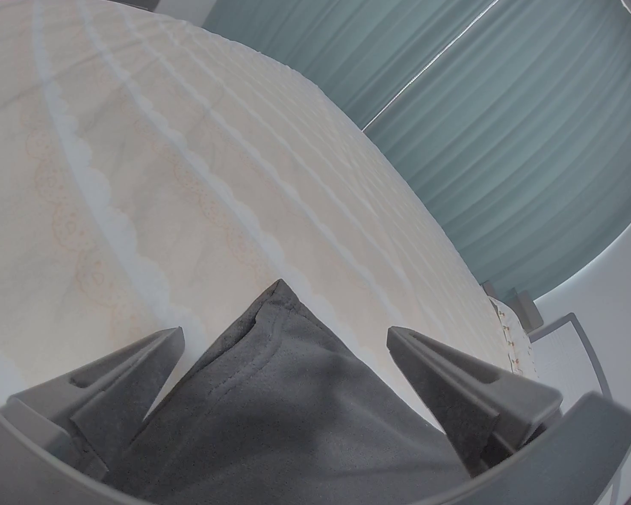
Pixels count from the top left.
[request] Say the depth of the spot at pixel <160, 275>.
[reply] Its depth is about 9.0 centimetres.
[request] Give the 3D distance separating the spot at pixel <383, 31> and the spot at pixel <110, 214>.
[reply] Roughly 152.6 centimetres in a straight line.
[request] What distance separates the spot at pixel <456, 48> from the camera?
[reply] Maybe 81.0 centimetres.
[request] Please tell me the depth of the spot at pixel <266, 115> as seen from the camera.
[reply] 27.4 centimetres or so.
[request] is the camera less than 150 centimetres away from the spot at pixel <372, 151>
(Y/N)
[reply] Y
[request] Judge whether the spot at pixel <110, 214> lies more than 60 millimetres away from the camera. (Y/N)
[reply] Y
